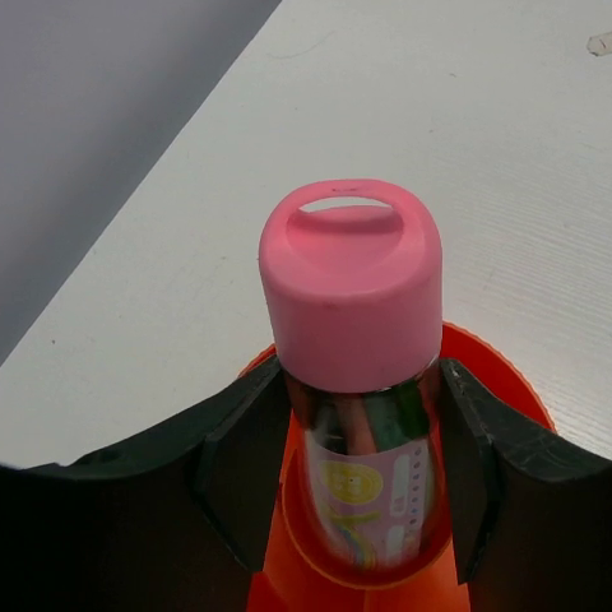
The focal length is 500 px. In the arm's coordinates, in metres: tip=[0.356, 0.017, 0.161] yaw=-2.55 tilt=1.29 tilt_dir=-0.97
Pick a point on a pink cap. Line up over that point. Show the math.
Pink cap: at (351, 292)
Where the gripper would land: (363, 367)
Gap right in the image: about 0.001 m
Gap up in the image: about 0.002 m
Image right, in the arm's axes = (cos(yaw), sin(yaw)) = (cos(-2.55), sin(-2.55)) = (-0.830, -0.558)
Image up, in the arm's axes = (-sin(yaw), cos(yaw)) = (0.558, -0.830)
Move = gap right * image right + gap up * image up = 0.001 * (-0.830, -0.558) + 0.002 * (0.558, -0.830) = (0.000, -0.002) m
Goal = tip + move = (0.356, 0.017) + (0.000, -0.002) = (0.356, 0.015) m
Length of the move = sqrt(0.000^2 + (-0.002)^2) = 0.002 m
Already lined up (within 0.02 m)? 0.002 < 0.02, so yes
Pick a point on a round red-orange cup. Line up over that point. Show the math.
Round red-orange cup: at (501, 375)
Where the gripper would land: (363, 367)
Gap right in the image: about 0.053 m
Gap up in the image: about 0.014 m
Image right, in the arm's axes = (cos(yaw), sin(yaw)) = (cos(-2.55), sin(-2.55)) = (-0.830, -0.558)
Image up, in the arm's axes = (-sin(yaw), cos(yaw)) = (0.558, -0.830)
Move = gap right * image right + gap up * image up = 0.053 * (-0.830, -0.558) + 0.014 * (0.558, -0.830) = (-0.036, -0.041) m
Goal = tip + move = (0.356, 0.017) + (-0.036, -0.041) = (0.320, -0.024) m
Length of the move = sqrt((-0.036)^2 + (-0.041)^2) = 0.055 m
Already lined up (within 0.02 m)? 0.055 >= 0.02, so no
